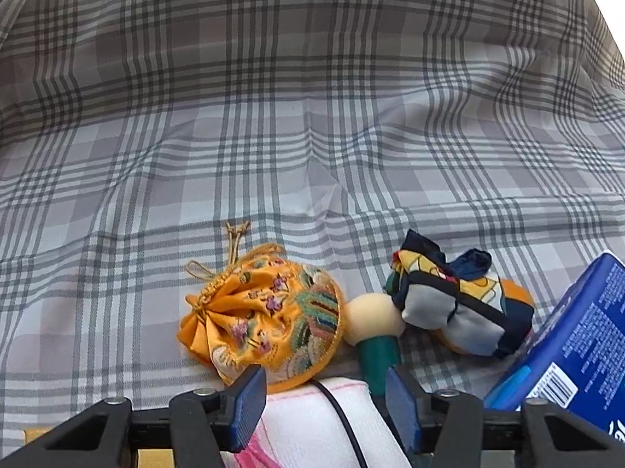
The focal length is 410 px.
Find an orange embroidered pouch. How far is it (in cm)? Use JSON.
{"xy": [266, 317], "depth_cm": 20.0}
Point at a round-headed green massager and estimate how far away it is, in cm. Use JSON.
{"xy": [375, 327], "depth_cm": 22.1}
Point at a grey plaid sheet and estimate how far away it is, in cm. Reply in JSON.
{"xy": [272, 114], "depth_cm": 35.4}
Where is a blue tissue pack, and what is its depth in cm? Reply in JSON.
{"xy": [594, 349], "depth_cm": 19.4}
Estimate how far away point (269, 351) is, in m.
0.191
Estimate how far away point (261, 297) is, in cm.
20.2
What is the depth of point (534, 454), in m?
0.070
